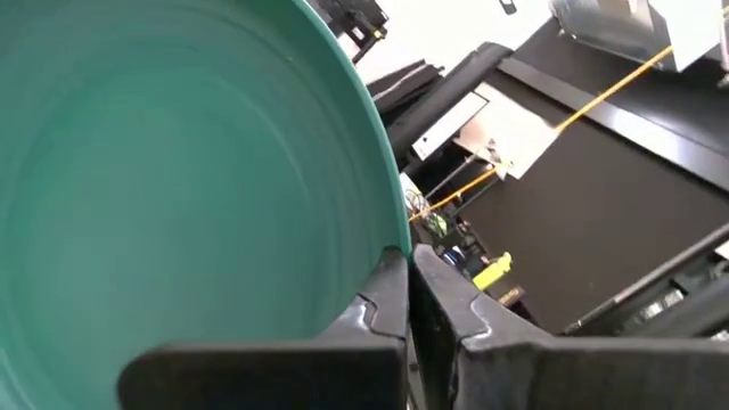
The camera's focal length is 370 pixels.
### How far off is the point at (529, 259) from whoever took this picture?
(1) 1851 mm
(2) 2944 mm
2

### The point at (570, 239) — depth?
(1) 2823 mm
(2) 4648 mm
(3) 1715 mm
1

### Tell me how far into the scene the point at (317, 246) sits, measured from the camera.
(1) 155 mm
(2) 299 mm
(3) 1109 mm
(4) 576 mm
1

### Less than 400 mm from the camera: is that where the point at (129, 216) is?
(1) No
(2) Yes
2

